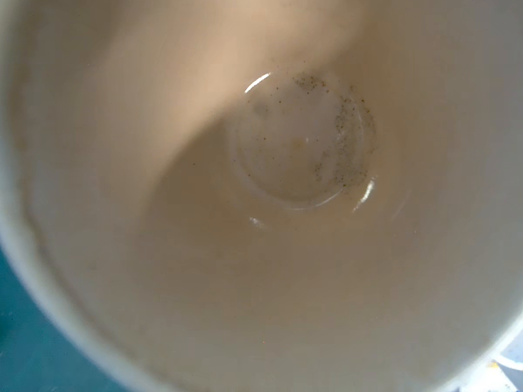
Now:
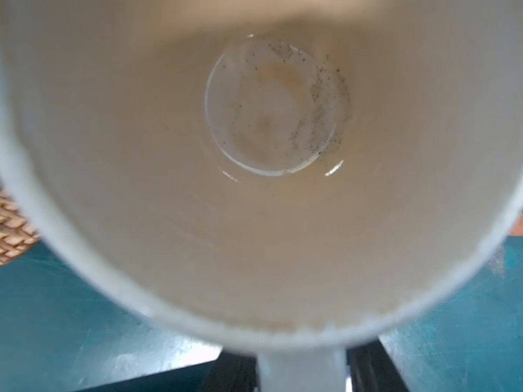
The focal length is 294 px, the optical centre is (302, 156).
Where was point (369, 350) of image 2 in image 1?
on the gripper
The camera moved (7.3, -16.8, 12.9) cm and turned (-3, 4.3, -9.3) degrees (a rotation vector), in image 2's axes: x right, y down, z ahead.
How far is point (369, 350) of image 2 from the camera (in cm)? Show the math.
In image 1: it moves with the camera, so can't triangulate
Depth ≈ 7.4 cm
